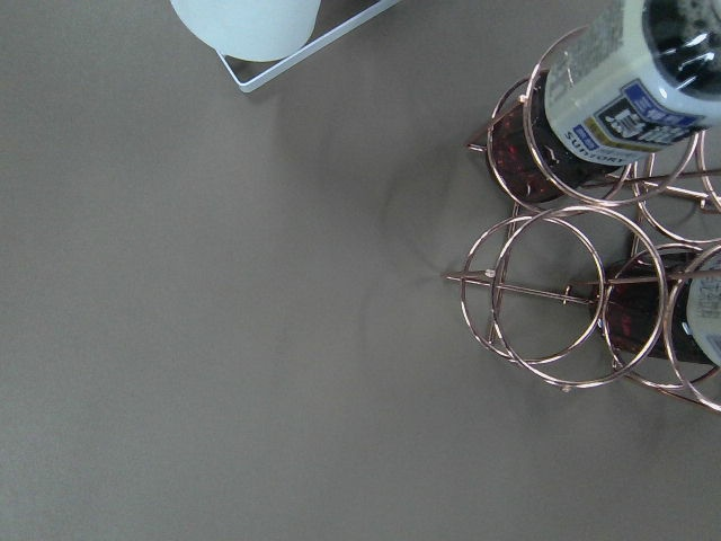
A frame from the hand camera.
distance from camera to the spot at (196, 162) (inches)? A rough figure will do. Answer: 14 in
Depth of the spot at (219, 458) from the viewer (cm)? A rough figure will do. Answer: 35 cm
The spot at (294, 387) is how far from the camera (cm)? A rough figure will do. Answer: 35 cm
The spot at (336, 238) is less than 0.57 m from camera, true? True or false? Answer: True
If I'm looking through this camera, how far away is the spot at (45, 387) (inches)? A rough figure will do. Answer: 14 in
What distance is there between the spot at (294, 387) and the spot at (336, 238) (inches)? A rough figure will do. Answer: 4 in
